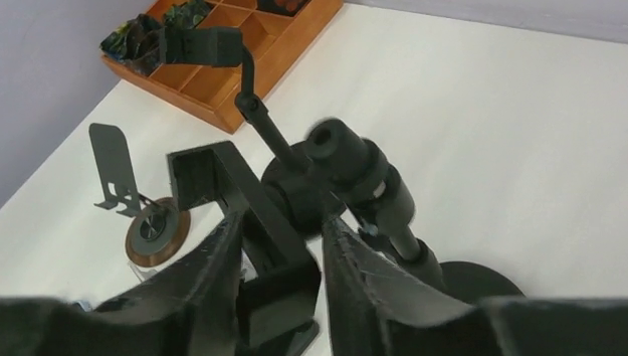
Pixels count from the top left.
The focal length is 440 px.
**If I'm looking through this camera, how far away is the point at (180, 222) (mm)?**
516

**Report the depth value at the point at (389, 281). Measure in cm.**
8.8

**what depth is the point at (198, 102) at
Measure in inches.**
22.1

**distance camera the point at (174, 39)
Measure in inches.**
12.9

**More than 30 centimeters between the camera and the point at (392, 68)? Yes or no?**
yes

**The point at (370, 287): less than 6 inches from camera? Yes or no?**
yes

